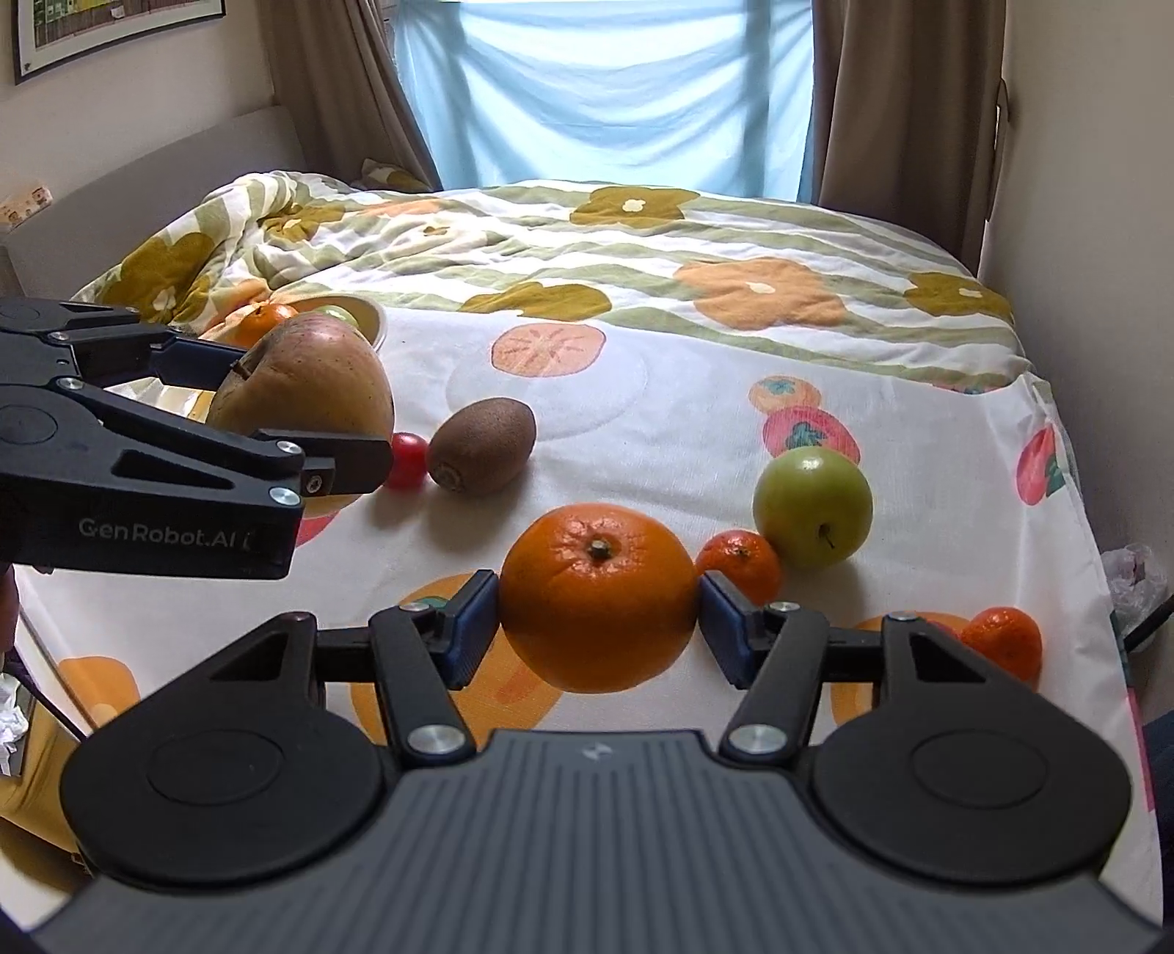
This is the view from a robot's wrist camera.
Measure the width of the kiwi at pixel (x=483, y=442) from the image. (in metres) approx. 0.048 m
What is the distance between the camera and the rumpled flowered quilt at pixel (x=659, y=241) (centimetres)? approx. 100.7 cm
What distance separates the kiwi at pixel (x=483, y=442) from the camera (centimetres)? approx. 26.3 cm
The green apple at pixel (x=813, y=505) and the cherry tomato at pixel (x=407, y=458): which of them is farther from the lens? the cherry tomato
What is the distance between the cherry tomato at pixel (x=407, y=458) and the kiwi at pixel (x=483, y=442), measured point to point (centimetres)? approx. 4.6 cm
